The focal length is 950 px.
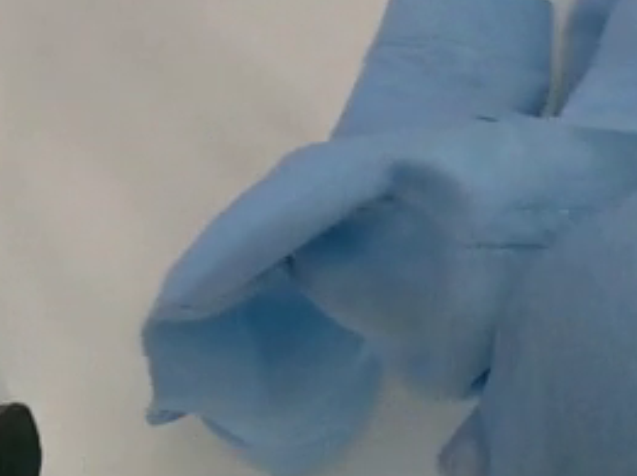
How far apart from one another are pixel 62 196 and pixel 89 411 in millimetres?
120

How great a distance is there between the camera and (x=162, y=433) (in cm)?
41.7

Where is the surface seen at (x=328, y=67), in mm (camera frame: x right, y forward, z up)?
(5, 530, 93)

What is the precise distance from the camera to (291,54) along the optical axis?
0.534 meters

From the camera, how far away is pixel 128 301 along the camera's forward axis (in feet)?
1.484

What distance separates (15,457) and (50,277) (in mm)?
339

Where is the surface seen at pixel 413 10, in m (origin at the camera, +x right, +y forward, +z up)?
(0.054, 0.547, 0.127)

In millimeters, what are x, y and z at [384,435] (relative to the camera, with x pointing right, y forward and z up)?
(29, 414, -87)

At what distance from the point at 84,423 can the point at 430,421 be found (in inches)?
6.07

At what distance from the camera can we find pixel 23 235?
0.474 m

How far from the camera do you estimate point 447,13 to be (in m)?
0.547

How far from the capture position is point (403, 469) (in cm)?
40.6

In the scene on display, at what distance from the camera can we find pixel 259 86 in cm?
52.3

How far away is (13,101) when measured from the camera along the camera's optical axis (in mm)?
520

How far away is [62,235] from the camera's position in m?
0.473

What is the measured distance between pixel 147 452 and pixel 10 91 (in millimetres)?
226
